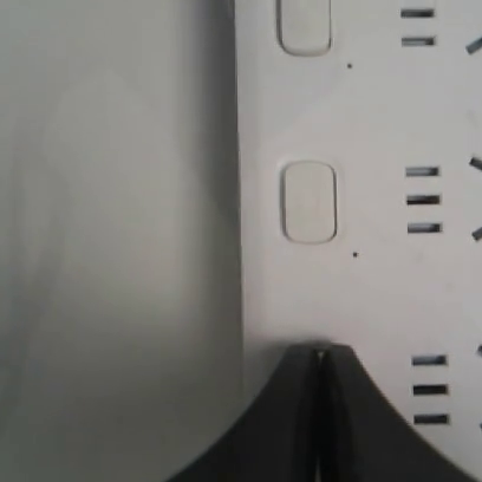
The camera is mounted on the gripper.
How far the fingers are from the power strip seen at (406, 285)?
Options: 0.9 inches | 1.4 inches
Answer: 1.4 inches
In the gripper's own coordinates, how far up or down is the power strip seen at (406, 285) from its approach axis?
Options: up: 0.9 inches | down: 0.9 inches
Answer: up: 0.9 inches
